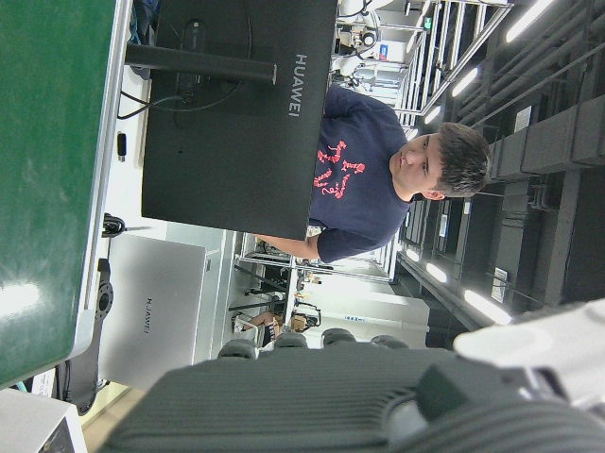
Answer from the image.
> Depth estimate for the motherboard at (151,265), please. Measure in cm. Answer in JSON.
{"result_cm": null}
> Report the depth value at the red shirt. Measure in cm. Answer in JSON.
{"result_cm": null}
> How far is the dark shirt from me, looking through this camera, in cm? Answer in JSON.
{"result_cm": 106.1}
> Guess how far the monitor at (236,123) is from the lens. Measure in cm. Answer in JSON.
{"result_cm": 75.6}
